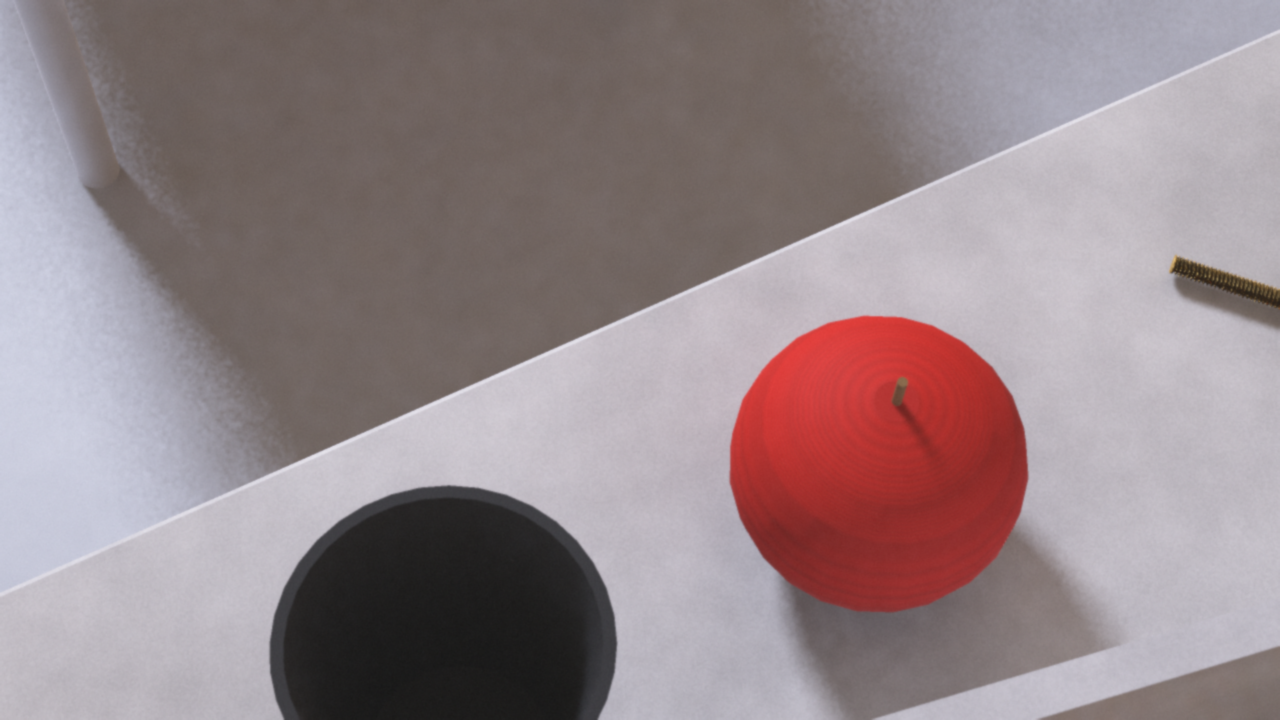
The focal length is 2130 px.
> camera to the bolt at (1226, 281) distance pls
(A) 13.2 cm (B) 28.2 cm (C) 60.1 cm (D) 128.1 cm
C
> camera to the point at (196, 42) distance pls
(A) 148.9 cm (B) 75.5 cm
A
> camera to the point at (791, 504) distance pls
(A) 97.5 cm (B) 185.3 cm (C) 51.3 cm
C
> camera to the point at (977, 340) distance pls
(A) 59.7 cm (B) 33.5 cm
A
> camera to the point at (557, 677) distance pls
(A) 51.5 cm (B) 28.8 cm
A
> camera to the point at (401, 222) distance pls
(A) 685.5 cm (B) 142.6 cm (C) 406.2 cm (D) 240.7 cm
B
